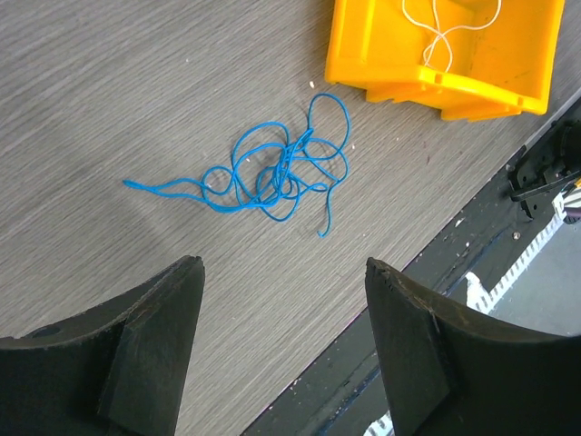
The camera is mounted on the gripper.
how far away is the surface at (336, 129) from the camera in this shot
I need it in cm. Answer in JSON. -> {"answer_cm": 29.4}
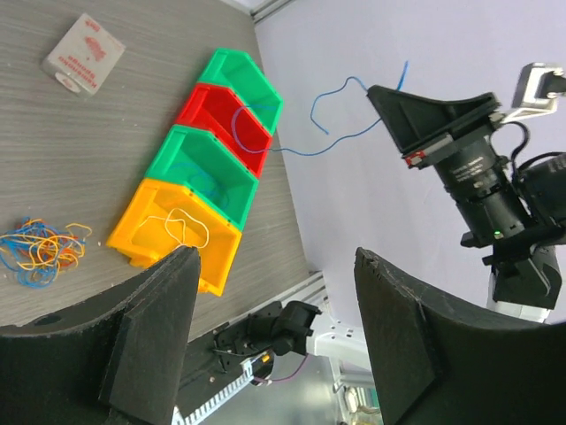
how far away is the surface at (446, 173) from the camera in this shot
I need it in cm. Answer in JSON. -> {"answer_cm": 36.0}
